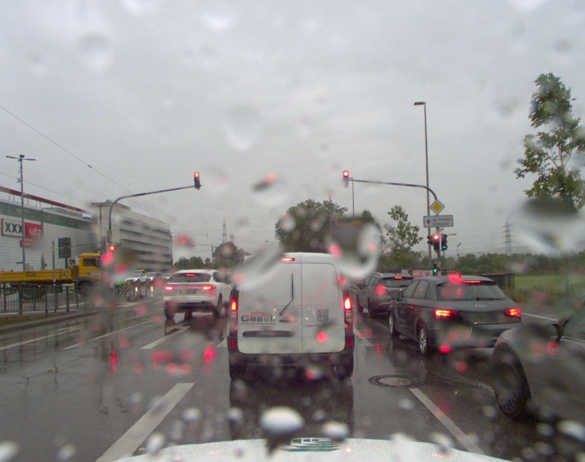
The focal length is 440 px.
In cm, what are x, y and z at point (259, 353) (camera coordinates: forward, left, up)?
(570, 42, -159)

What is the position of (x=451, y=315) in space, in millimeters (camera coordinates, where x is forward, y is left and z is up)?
(7241, -2643, -1394)

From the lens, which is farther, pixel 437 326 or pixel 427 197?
pixel 427 197

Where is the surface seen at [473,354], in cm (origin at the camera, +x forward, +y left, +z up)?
(706, -296, -199)

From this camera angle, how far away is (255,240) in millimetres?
5920

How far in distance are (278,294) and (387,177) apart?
18.8 metres

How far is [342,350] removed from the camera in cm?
573

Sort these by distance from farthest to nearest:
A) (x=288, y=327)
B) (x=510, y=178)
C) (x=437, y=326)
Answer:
(x=510, y=178)
(x=437, y=326)
(x=288, y=327)

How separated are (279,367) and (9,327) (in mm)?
10007

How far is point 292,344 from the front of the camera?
5.73m

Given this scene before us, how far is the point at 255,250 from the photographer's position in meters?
5.94

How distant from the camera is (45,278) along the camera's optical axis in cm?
3020

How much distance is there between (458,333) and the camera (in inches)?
280

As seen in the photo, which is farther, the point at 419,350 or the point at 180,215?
the point at 180,215

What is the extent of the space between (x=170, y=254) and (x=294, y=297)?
942 centimetres

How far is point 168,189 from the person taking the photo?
77.0 ft

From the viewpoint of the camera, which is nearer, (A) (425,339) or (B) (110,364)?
(A) (425,339)

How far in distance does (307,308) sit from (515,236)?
19309mm

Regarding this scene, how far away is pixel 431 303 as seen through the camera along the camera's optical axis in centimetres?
742

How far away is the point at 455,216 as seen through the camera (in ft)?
75.5

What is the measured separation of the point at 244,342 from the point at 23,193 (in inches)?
1981

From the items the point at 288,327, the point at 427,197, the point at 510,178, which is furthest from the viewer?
the point at 427,197

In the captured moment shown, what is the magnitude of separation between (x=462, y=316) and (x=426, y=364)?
0.98 metres
